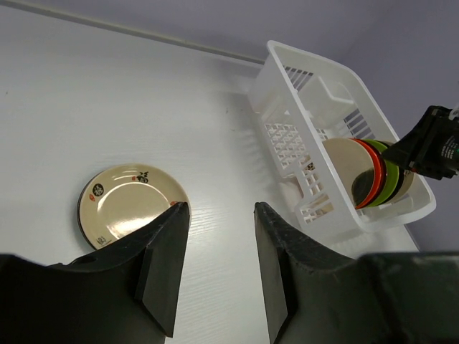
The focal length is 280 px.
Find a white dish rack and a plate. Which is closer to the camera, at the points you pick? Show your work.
White dish rack: pixel (308, 99), depth ~ 72.0 cm
Plate: pixel (126, 196), depth ~ 40.2 cm
Compare the depths: 40.2 < 72.0
Closer to the camera: plate
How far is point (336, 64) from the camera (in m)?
0.70
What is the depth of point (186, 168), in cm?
48.9
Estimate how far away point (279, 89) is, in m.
0.55
